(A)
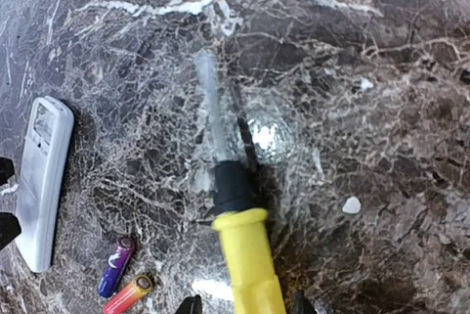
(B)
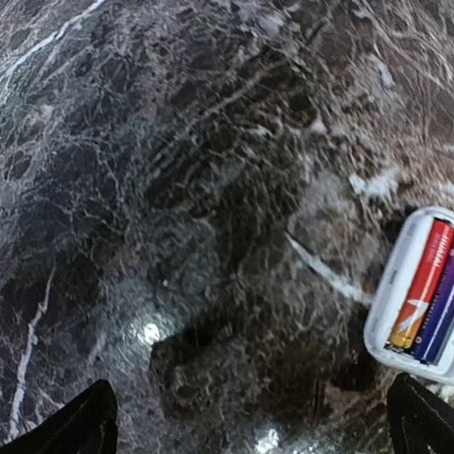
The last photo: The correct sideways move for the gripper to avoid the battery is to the left.
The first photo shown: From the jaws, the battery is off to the left as seen in the photo.
